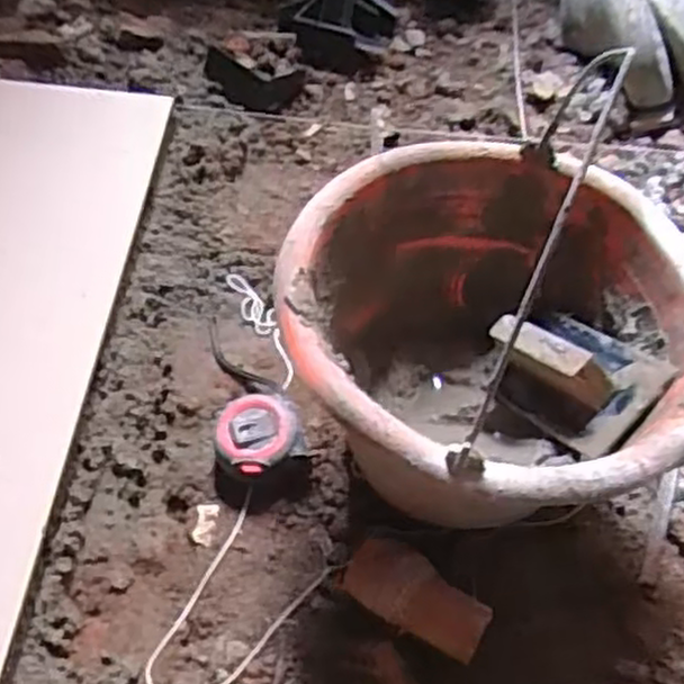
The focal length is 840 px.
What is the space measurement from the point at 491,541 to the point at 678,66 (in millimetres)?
490

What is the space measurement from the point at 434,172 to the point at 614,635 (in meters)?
0.31

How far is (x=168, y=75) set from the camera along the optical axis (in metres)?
0.82

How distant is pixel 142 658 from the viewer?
0.50 m

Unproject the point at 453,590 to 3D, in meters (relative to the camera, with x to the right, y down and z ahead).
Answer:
(0.073, 0.162, 0.538)

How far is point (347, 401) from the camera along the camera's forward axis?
42.3 centimetres

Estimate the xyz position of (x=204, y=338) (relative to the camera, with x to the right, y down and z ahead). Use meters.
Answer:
(-0.106, -0.003, 0.641)

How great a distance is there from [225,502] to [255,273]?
0.20 m

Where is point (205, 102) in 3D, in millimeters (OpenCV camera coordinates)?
(-128, -223, 798)

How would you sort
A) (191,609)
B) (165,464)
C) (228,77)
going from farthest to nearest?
(228,77) → (165,464) → (191,609)

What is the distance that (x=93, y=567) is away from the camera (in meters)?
0.53

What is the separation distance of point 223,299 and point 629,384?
1.053 feet

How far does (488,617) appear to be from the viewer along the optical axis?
20.78 inches

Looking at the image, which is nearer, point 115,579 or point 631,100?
point 115,579

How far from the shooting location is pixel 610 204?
527 millimetres

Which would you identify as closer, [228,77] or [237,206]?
[237,206]

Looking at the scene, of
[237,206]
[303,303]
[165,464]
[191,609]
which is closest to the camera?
[303,303]

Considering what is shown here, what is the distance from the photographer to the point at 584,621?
1.735 ft

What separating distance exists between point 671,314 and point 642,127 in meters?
0.38

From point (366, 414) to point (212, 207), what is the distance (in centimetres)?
36.4

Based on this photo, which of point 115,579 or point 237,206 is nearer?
point 115,579

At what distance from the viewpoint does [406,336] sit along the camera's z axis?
2.028 ft

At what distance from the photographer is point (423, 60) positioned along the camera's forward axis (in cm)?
86.8
